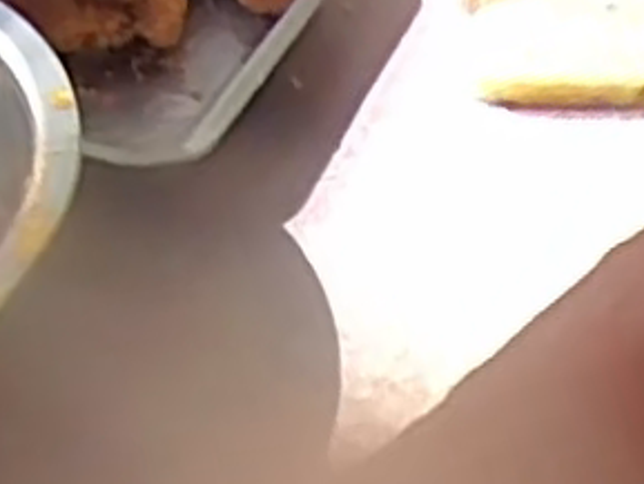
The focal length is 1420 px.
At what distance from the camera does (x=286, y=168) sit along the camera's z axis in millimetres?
770

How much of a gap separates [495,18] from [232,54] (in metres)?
0.159

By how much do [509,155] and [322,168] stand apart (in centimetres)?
10.5

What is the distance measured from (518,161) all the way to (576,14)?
10.2cm

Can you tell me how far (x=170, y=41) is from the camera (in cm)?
85.3

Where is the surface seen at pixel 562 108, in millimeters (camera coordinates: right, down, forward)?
(137, -76, 814)

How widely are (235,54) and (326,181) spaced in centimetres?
13.6

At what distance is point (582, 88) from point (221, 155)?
0.730ft

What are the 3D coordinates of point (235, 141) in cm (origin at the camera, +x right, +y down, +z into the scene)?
(-4.5, -5.2, 73.9)

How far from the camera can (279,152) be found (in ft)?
2.510

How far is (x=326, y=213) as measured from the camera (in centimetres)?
75.7

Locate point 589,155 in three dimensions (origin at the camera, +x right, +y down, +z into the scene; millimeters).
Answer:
(149, -49, 799)

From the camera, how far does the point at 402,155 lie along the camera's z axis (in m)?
0.795

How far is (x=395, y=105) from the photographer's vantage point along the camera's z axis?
0.818 m

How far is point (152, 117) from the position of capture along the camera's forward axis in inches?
31.46

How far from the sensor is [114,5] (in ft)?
2.757

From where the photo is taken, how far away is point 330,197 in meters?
0.764
